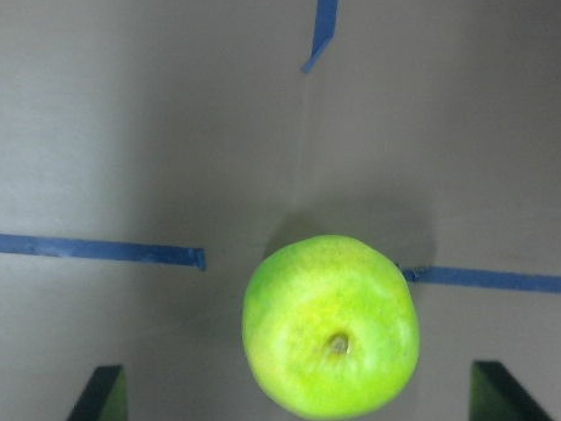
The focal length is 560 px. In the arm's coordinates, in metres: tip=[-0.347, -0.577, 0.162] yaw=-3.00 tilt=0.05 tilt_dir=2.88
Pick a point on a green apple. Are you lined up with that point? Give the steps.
Green apple: at (329, 319)
Where the gripper would land: (269, 274)
Offset right in the image ≈ 0.023 m
Offset up in the image ≈ -0.013 m
Image right, in the arm's axes = (cos(yaw), sin(yaw)) = (cos(-3.00), sin(-3.00)) = (-0.990, -0.141)
Image up, in the arm's axes = (-sin(yaw), cos(yaw)) = (0.141, -0.990)
Move = offset right × image right + offset up × image up = 0.023 × (-0.990, -0.141) + (-0.013) × (0.141, -0.990) = (-0.025, 0.010) m
New position = tip + move = (-0.347, -0.577) + (-0.025, 0.010) = (-0.372, -0.567) m
Distance to move = √((-0.025)² + 0.010²) = 0.027 m
Lined up (within 0.02 m)? 0.027 ≥ 0.02, so no
